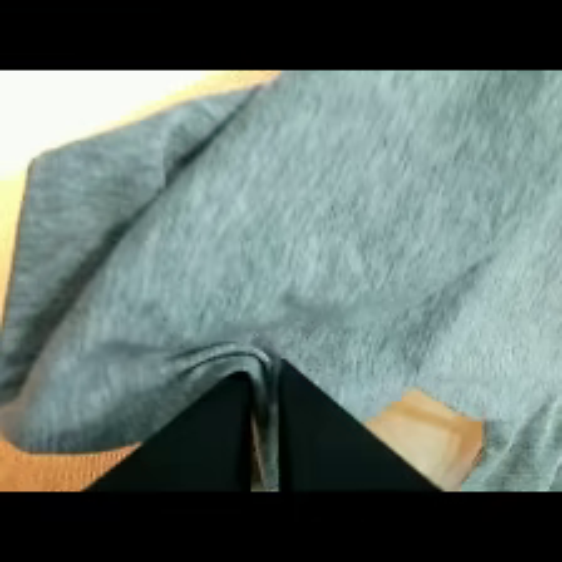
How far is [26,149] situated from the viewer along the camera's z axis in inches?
5.24

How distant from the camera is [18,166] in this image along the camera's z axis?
13.3cm
